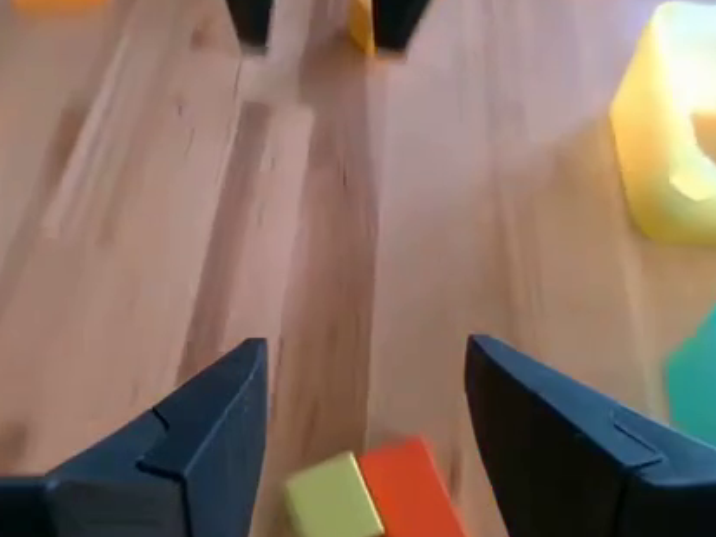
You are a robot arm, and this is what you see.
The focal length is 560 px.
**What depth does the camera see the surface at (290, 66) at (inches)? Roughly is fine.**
I'd say 14 inches.

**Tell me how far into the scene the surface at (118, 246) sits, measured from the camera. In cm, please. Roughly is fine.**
The camera is 29 centimetres from the surface at (118, 246).

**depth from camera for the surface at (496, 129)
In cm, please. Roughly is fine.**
36 centimetres, roughly.

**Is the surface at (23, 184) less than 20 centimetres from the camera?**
No.

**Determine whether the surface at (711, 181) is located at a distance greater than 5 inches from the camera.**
Yes.

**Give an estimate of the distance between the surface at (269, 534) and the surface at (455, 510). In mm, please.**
I get 77 millimetres.

